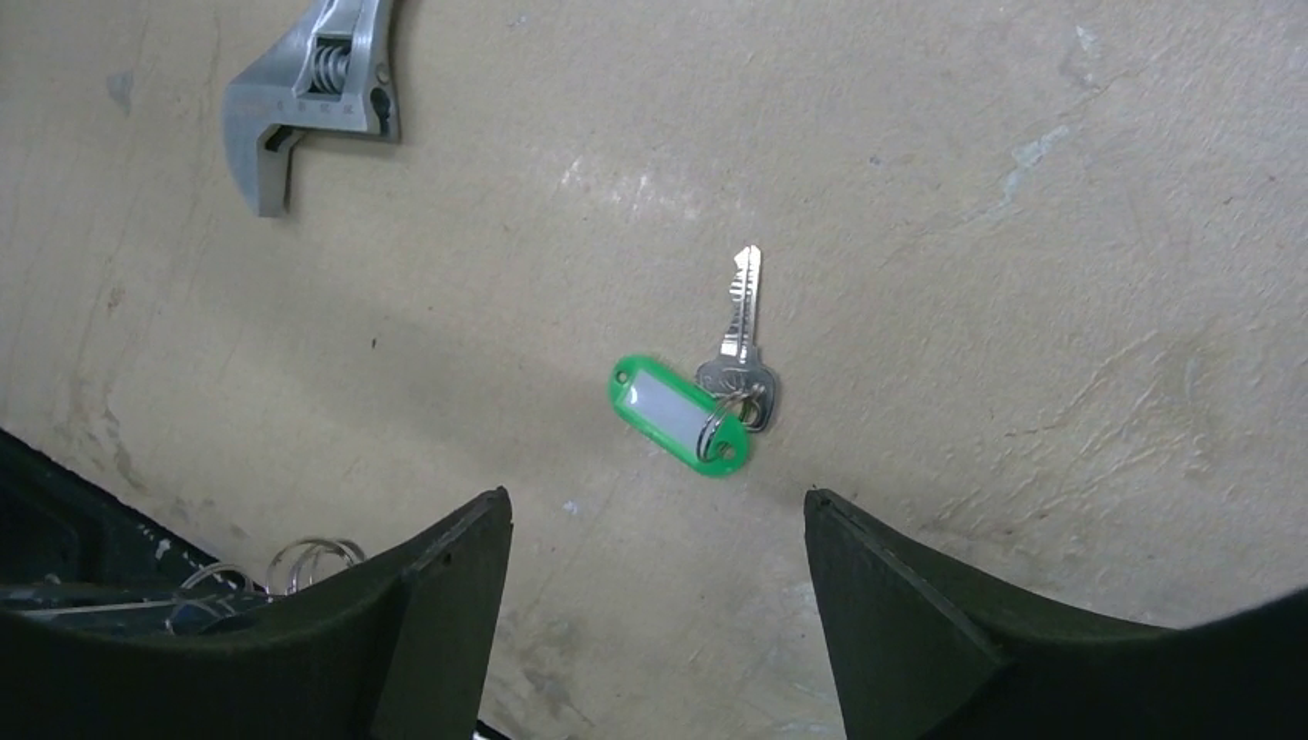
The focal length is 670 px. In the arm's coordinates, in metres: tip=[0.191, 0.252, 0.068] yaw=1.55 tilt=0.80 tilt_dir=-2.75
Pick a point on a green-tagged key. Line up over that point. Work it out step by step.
Green-tagged key: at (665, 404)
Going straight down, the gripper lands at: (724, 454)
Gap right in the image ≈ -0.019 m
Gap up in the image ≈ 0.013 m
Image right, in the arm's axes = (cos(yaw), sin(yaw)) = (cos(1.55), sin(1.55)) = (0.021, 1.000)
Image up, in the arm's axes = (-sin(yaw), cos(yaw)) = (-1.000, 0.021)
Move = gap right × image right + gap up × image up = -0.019 × (0.021, 1.000) + 0.013 × (-1.000, 0.021) = (-0.013, -0.019) m
Target = tip + move = (0.191, 0.252) + (-0.013, -0.019) = (0.178, 0.233) m
Distance to move = √((-0.013)² + (-0.019)²) = 0.023 m
Lined up to begin with (within 0.02 m)? 0.023 ≥ 0.02, so no
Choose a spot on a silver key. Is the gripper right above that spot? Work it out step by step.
Silver key: at (738, 370)
Going straight down, the gripper lands at: (724, 454)
Gap right in the image ≈ 0.003 m
Gap up in the image ≈ 0.024 m
Image right, in the arm's axes = (cos(yaw), sin(yaw)) = (cos(1.55), sin(1.55)) = (0.021, 1.000)
Image up, in the arm's axes = (-sin(yaw), cos(yaw)) = (-1.000, 0.021)
Move = gap right × image right + gap up × image up = 0.003 × (0.021, 1.000) + 0.024 × (-1.000, 0.021) = (-0.024, 0.004) m
Target = tip + move = (0.191, 0.252) + (-0.024, 0.004) = (0.167, 0.256) m
Distance to move = √((-0.024)² + 0.004²) = 0.024 m
Lined up (within 0.02 m)? 0.024 ≥ 0.02, so no
